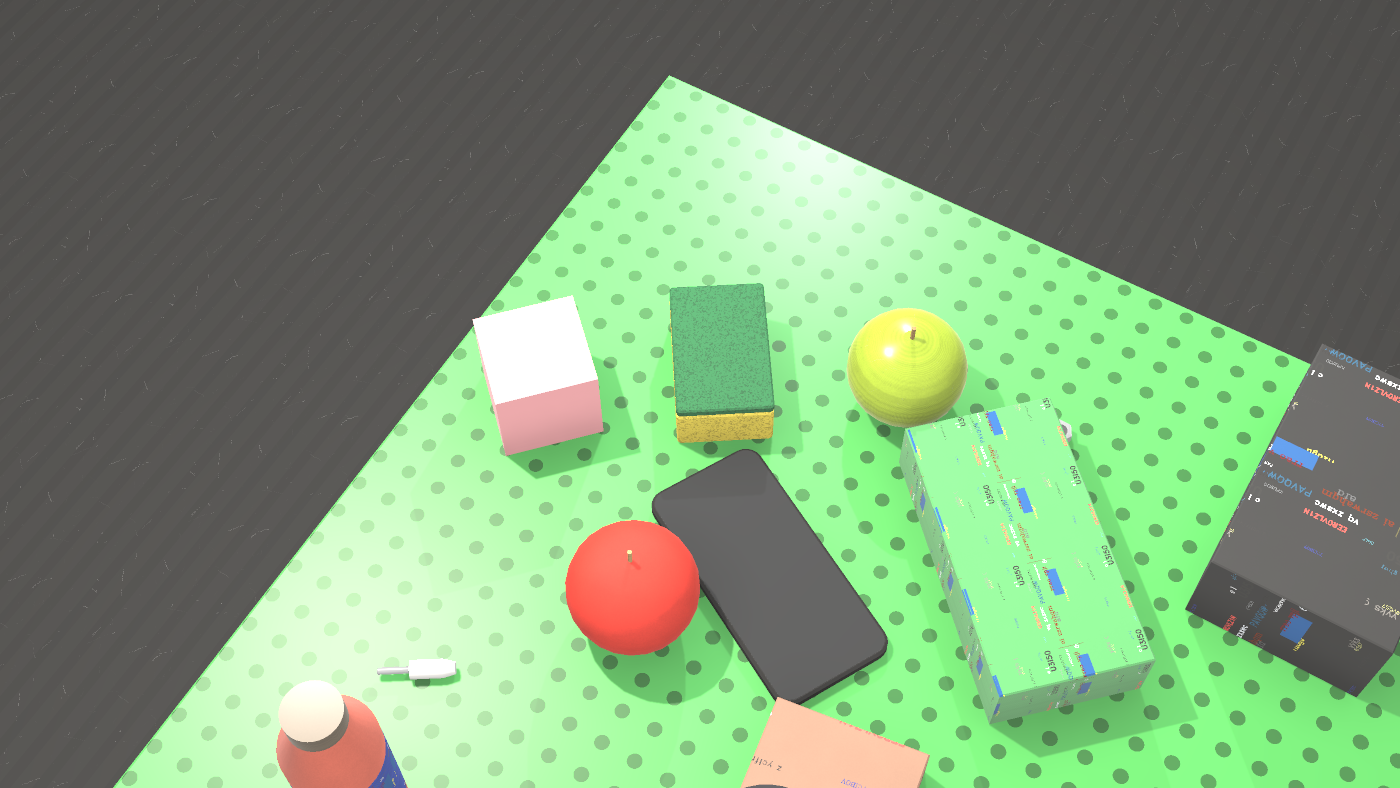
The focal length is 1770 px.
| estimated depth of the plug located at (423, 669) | 37.9 inches |
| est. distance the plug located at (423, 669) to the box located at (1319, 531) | 19.2 inches |
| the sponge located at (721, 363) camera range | 40.6 inches |
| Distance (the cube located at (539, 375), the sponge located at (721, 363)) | 4.2 inches |
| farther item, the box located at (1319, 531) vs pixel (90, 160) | Pixel (90, 160) |
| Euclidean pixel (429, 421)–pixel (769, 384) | 8.1 inches |
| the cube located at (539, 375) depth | 39.4 inches |
